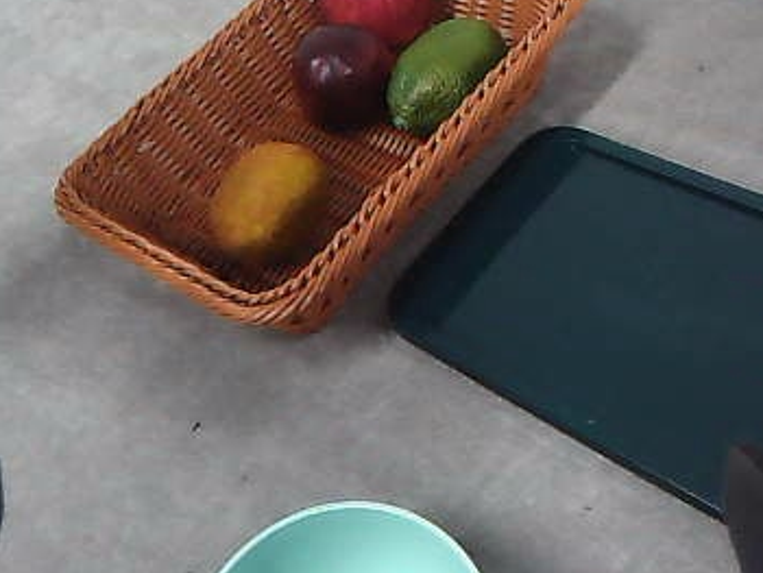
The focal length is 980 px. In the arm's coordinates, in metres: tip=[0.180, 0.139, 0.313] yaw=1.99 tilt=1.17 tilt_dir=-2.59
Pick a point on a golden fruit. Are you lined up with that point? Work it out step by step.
Golden fruit: at (269, 201)
Going straight down, the gripper lands: below the picture
Gap right in the picture: about -0.114 m
Gap up in the picture: about 0.308 m
Picture right, in the arm's axes = (cos(yaw), sin(yaw)) = (cos(1.99), sin(1.99)) = (-0.407, 0.913)
Picture up, in the arm's axes = (-sin(yaw), cos(yaw)) = (-0.913, -0.407)
Move = gap right * picture right + gap up * picture up = -0.114 * (-0.407, 0.913) + 0.308 * (-0.913, -0.407) = (-0.235, -0.229) m
New position = tip + move = (0.180, 0.139) + (-0.235, -0.229) = (-0.055, -0.090) m
Length of the move = sqrt((-0.235)^2 + (-0.229)^2) = 0.328 m
Lined up (within 0.02 m)? 0.328 >= 0.02, so no
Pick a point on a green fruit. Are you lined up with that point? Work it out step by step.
Green fruit: at (441, 68)
Going straight down, the gripper lands: below the picture
Gap right in the picture: about -0.016 m
Gap up in the picture: about 0.378 m
Picture right, in the arm's axes = (cos(yaw), sin(yaw)) = (cos(1.99), sin(1.99)) = (-0.407, 0.913)
Picture up, in the arm's axes = (-sin(yaw), cos(yaw)) = (-0.913, -0.407)
Move = gap right * picture right + gap up * picture up = -0.016 * (-0.407, 0.913) + 0.378 * (-0.913, -0.407) = (-0.339, -0.168) m
New position = tip + move = (0.180, 0.139) + (-0.339, -0.168) = (-0.159, -0.029) m
Length of the move = sqrt((-0.339)^2 + (-0.168)^2) = 0.378 m
Lined up (within 0.02 m)? 0.378 >= 0.02, so no
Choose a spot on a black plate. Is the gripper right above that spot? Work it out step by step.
Black plate: at (718, 323)
Going straight down, the gripper lands: below the picture
Gap right in the picture: about 0.092 m
Gap up in the picture: about 0.231 m
Picture right, in the arm's axes = (cos(yaw), sin(yaw)) = (cos(1.99), sin(1.99)) = (-0.407, 0.913)
Picture up, in the arm's axes = (-sin(yaw), cos(yaw)) = (-0.913, -0.407)
Move = gap right * picture right + gap up * picture up = 0.092 * (-0.407, 0.913) + 0.231 * (-0.913, -0.407) = (-0.248, -0.010) m
New position = tip + move = (0.180, 0.139) + (-0.248, -0.010) = (-0.068, 0.129) m
Length of the move = sqrt((-0.248)^2 + (-0.010)^2) = 0.248 m
Lined up (within 0.02 m)? 0.248 >= 0.02, so no
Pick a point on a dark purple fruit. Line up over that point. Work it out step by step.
Dark purple fruit: at (341, 68)
Going straight down, the gripper lands: below the picture
Gap right in the picture: about -0.073 m
Gap up in the picture: about 0.392 m
Picture right, in the arm's axes = (cos(yaw), sin(yaw)) = (cos(1.99), sin(1.99)) = (-0.407, 0.913)
Picture up, in the arm's axes = (-sin(yaw), cos(yaw)) = (-0.913, -0.407)
Move = gap right * picture right + gap up * picture up = -0.073 * (-0.407, 0.913) + 0.392 * (-0.913, -0.407) = (-0.328, -0.226) m
New position = tip + move = (0.180, 0.139) + (-0.328, -0.226) = (-0.148, -0.087) m
Length of the move = sqrt((-0.328)^2 + (-0.226)^2) = 0.398 m
Lined up before the move (within 0.02 m)? 0.398 >= 0.02, so no
